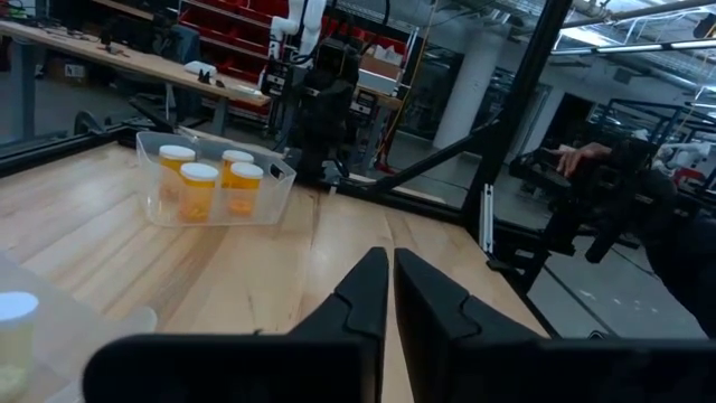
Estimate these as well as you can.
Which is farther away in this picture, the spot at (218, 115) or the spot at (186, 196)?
spot at (218, 115)
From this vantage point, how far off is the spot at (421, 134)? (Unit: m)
4.88
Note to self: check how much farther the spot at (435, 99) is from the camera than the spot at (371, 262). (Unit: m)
4.69
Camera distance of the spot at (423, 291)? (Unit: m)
0.08
